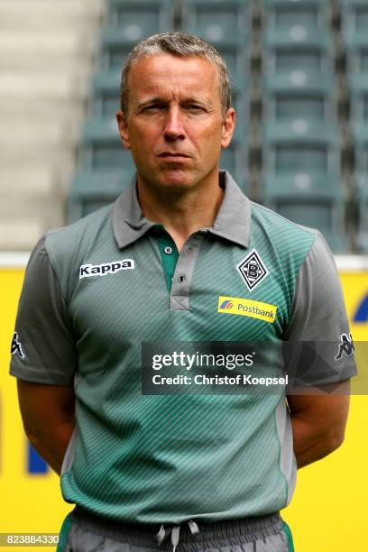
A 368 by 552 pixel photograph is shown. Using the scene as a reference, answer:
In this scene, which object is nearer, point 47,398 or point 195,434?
point 195,434

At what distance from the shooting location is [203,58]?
9.59 feet

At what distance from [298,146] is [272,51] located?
148 cm

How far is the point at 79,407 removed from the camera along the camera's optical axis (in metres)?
3.00

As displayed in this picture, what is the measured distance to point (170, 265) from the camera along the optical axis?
2.87 m

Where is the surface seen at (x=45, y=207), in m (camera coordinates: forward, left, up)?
(11.81, 0.96, 0.48)

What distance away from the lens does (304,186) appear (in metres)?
11.2

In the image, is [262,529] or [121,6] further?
[121,6]

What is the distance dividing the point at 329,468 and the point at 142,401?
1.71 metres

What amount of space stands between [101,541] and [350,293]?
1.91 meters

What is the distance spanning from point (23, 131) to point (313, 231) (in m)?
9.92

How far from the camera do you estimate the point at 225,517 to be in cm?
273

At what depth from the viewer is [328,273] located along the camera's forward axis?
3.04 m

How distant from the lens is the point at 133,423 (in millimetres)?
2746

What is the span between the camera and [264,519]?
9.41 feet

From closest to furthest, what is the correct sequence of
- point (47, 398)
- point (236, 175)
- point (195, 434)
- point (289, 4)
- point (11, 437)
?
point (195, 434) < point (47, 398) < point (11, 437) < point (236, 175) < point (289, 4)

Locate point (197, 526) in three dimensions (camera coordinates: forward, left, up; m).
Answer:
(2.72, -0.02, -0.40)

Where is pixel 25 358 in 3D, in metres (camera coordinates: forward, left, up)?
(3.23, 0.30, -0.16)

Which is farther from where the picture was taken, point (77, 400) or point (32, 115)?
point (32, 115)

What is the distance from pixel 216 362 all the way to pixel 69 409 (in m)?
0.62

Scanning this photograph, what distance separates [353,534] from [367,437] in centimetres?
25

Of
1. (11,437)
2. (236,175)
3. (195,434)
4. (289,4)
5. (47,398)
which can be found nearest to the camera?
(195,434)

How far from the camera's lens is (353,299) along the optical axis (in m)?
4.58
